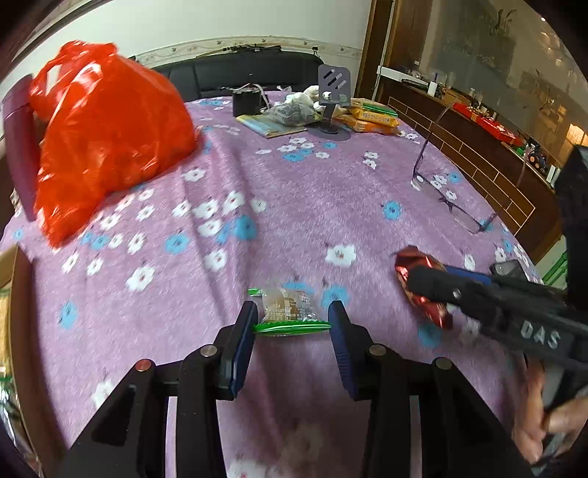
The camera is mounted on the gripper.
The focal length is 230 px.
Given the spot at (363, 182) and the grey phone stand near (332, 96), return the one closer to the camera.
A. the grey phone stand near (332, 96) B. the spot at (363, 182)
B

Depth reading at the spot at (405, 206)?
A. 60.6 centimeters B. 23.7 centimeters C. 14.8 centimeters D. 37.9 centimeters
B

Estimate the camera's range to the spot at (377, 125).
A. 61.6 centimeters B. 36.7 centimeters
B

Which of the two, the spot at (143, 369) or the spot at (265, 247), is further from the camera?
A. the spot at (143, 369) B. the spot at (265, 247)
B

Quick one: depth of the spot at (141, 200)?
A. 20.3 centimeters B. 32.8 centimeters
A

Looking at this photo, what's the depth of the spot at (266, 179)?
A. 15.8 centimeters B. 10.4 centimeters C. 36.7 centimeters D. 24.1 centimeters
D

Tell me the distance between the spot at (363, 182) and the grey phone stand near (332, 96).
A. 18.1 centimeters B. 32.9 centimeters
A

